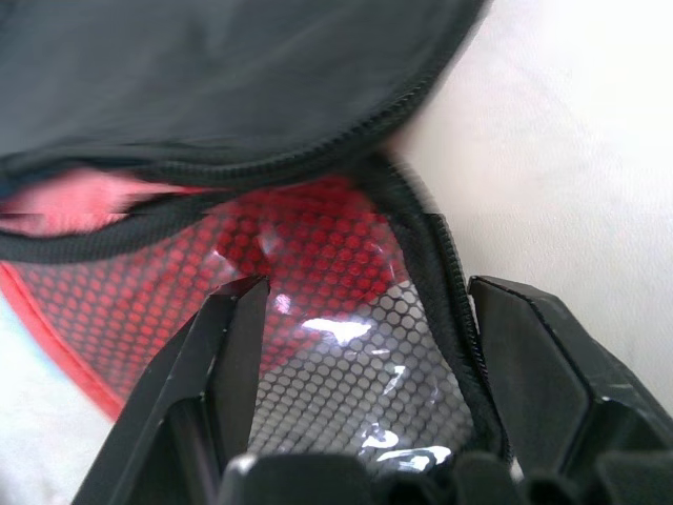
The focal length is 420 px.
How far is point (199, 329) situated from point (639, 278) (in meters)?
0.110

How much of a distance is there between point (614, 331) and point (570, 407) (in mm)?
58

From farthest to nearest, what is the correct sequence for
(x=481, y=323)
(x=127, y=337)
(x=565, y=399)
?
(x=127, y=337) → (x=481, y=323) → (x=565, y=399)

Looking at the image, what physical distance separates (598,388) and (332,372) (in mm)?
70

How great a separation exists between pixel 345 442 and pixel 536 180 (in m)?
0.092

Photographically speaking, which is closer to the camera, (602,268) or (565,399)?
(565,399)

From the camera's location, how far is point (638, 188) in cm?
10.9

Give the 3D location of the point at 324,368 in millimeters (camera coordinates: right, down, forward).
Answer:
(-3, 33, 118)

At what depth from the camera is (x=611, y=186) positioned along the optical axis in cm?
11.1

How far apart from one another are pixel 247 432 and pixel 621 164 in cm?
11.6

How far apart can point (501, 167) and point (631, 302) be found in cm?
4.9

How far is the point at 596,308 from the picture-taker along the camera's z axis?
0.110 metres

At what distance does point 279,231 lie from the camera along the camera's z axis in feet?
0.366

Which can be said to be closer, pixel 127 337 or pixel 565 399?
pixel 565 399

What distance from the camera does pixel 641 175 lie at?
10.9cm

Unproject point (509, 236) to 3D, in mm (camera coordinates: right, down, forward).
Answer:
(48, -5, 115)

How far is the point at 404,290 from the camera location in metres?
0.109

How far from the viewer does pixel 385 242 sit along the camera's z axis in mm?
108

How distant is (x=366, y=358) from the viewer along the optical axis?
0.114m

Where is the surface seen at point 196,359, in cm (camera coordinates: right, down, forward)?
(-2.2, 1.7, 6.6)

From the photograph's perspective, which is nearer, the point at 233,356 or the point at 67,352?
the point at 233,356

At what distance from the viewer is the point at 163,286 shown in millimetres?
120

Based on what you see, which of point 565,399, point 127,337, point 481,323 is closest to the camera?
point 565,399
